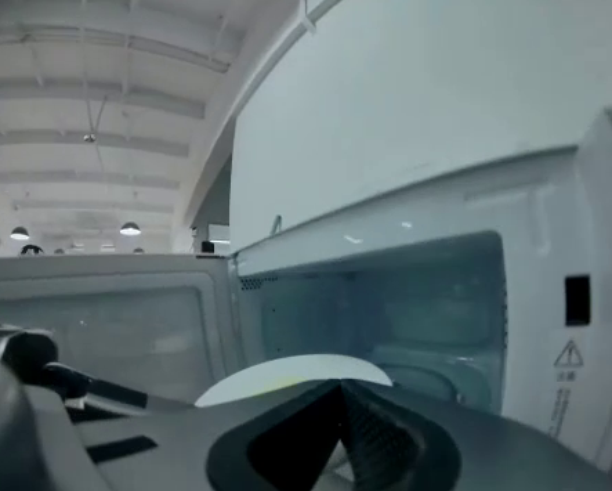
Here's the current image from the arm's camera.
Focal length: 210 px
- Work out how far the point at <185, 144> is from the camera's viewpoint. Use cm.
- ~404.0 cm
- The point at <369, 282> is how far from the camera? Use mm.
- ~409 mm
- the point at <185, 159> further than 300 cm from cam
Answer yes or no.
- yes
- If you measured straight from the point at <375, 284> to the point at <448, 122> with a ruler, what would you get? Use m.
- ~0.414 m
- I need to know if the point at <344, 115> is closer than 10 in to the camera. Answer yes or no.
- no
